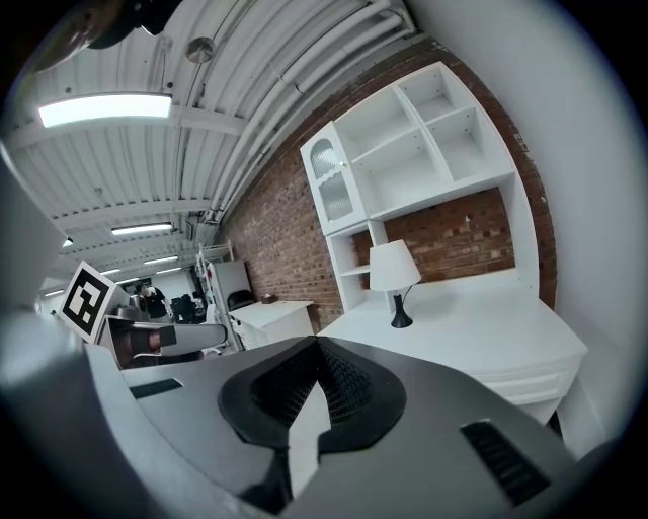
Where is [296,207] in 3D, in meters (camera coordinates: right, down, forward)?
(-0.277, -0.530, 1.512)

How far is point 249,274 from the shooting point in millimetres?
2545

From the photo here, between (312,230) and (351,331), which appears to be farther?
(312,230)

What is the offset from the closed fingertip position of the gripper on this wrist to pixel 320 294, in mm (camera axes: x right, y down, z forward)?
(-21, 298, 1389)

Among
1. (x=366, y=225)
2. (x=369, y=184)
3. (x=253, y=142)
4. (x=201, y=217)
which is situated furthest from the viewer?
(x=201, y=217)

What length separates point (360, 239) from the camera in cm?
112.0

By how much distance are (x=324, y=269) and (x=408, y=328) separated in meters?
0.937

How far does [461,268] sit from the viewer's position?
2.352 ft

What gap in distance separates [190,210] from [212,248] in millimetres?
900

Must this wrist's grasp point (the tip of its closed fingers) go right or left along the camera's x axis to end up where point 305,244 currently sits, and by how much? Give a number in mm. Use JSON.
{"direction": "left", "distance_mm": 172}

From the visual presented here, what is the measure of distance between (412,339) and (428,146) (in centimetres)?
83.8

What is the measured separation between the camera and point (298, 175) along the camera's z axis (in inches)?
55.91

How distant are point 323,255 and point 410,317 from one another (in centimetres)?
90.7

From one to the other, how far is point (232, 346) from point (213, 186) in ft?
9.532

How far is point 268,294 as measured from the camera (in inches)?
86.68

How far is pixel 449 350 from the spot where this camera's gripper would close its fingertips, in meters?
0.535

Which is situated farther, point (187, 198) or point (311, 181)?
point (187, 198)

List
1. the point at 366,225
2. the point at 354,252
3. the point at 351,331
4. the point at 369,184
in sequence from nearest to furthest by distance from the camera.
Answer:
the point at 351,331 → the point at 366,225 → the point at 369,184 → the point at 354,252

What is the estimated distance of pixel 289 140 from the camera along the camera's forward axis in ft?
4.684

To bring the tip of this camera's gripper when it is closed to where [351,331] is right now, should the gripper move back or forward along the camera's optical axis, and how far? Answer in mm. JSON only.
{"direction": "forward", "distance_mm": 584}

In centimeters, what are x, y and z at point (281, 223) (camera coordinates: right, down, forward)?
(-47.3, -40.8, 170.3)

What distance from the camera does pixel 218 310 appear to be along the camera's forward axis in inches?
90.88

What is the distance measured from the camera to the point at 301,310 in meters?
1.423

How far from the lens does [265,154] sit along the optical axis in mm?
1623

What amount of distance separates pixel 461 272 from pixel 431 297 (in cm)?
24.5

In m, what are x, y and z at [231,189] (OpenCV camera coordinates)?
(-1.381, -1.053, 1.993)
